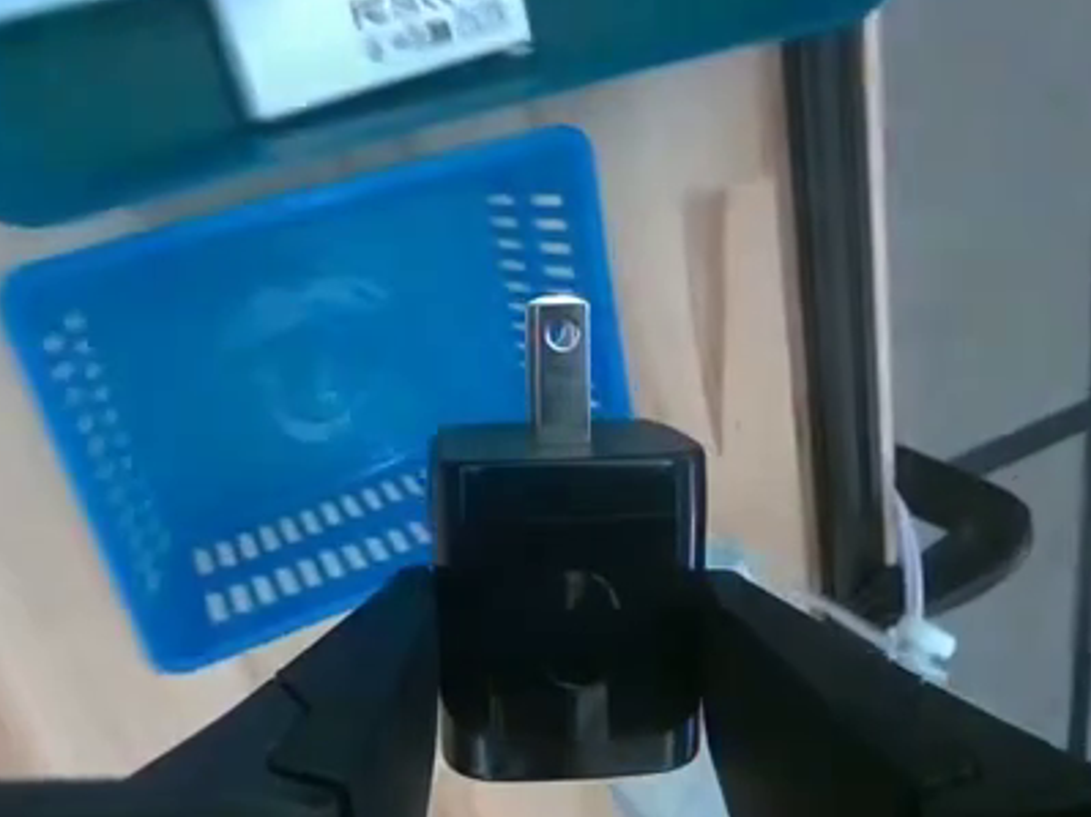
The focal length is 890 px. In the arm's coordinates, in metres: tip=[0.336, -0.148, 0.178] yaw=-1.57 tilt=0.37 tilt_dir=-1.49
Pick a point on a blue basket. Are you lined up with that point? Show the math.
Blue basket: pixel (302, 389)
Where the gripper would land: (571, 603)
Offset right in the picture ≈ -0.001 m
Offset up in the picture ≈ -0.020 m (measured in the arm's xy plane; from this camera angle, the point appears above the landing spot)
Picture right, in the arm's axes = (cos(yaw), sin(yaw)) = (cos(-1.57), sin(-1.57)) = (0.001, -1.000)
Picture up, in the arm's axes = (-sin(yaw), cos(yaw)) = (1.000, 0.001)
Move = offset right × picture right + offset up × picture up = -0.001 × (0.001, -1.000) + (-0.020) × (1.000, 0.001) = (-0.020, 0.001) m
Target = tip + move = (0.336, -0.148) + (-0.020, 0.001) = (0.316, -0.147) m
Length of the move = √((-0.020)² + 0.001²) = 0.02002 m
Lined up (within 0.02 m)? 0.02002 ≥ 0.02, so no
